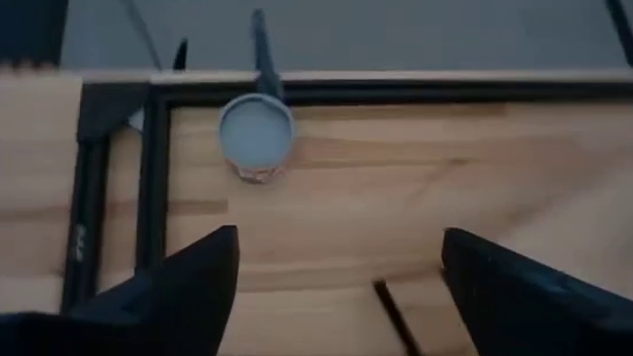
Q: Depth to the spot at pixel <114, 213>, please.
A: The depth is 0.34 m.
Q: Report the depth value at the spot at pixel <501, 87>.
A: The depth is 0.40 m.
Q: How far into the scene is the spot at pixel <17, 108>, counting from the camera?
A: The spot at pixel <17, 108> sits about 0.36 m away.
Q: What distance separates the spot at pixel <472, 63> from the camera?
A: It's about 1.40 m away.
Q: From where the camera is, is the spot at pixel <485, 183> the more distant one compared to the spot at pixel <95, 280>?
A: yes
